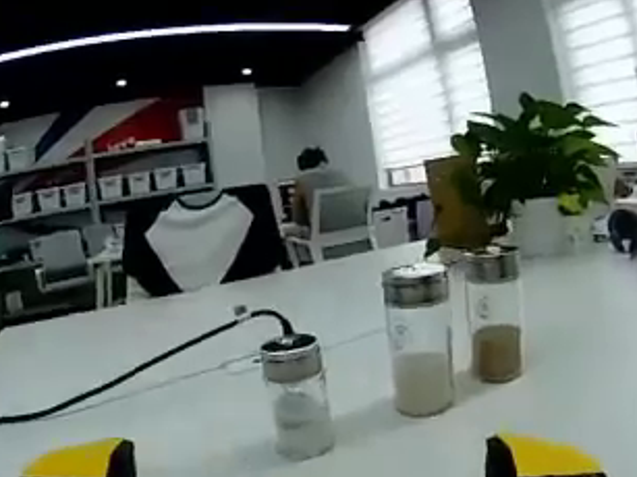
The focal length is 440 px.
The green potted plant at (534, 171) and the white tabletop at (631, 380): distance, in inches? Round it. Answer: That's roughly 26 in.
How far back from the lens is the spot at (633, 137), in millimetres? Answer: About 1927 mm.
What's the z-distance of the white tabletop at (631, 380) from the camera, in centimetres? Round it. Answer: I'd say 31 cm.
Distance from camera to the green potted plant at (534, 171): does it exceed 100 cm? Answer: nope
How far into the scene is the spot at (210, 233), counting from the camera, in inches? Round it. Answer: I'd estimate 48 in.
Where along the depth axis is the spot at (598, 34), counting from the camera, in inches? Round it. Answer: The camera is 77 in from the spot at (598, 34).
